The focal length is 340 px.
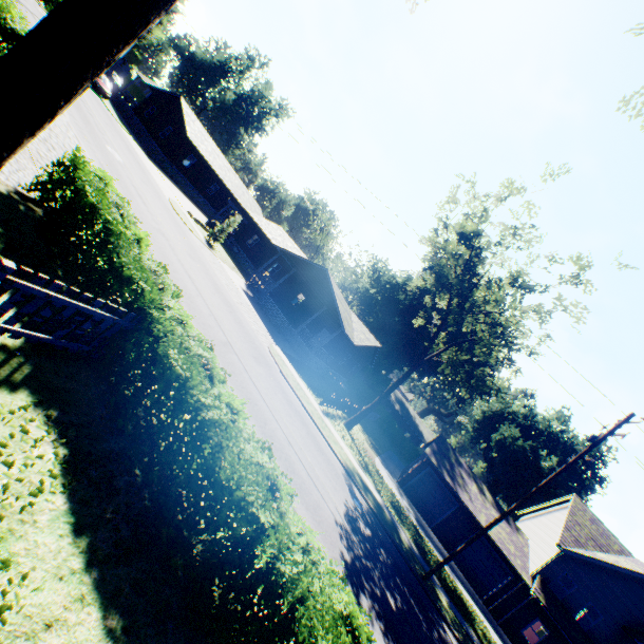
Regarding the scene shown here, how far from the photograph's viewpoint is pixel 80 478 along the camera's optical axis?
4.78 metres

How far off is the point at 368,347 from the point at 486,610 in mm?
23008

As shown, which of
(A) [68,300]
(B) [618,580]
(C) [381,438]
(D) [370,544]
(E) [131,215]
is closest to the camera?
(A) [68,300]

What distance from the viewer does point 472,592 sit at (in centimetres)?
2374

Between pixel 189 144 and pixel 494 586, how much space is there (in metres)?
50.4

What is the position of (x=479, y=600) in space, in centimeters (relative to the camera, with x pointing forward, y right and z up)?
(2423, 1138, -2001)

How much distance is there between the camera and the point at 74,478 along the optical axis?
15.3ft

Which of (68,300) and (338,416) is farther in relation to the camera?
(338,416)

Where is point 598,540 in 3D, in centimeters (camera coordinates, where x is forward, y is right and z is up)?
(2618, 2164, -1707)

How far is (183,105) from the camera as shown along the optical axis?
38749 millimetres

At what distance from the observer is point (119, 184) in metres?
17.3

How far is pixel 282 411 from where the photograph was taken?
14774 millimetres

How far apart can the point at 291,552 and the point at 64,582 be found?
2.58 meters

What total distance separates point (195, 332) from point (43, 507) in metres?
3.73

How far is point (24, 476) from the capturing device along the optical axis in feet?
13.7

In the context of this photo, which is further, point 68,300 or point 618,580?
point 618,580

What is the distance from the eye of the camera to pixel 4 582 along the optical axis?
338 cm

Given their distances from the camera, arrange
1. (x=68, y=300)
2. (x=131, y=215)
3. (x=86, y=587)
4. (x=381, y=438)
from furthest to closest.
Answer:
(x=381, y=438)
(x=131, y=215)
(x=68, y=300)
(x=86, y=587)

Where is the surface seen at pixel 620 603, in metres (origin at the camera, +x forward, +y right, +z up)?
(22.50, 20.08, -18.93)

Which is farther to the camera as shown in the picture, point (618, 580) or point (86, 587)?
point (618, 580)

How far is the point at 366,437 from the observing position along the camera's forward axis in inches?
1233

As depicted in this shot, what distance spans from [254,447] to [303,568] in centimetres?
194

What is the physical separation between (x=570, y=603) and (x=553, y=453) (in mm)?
40757
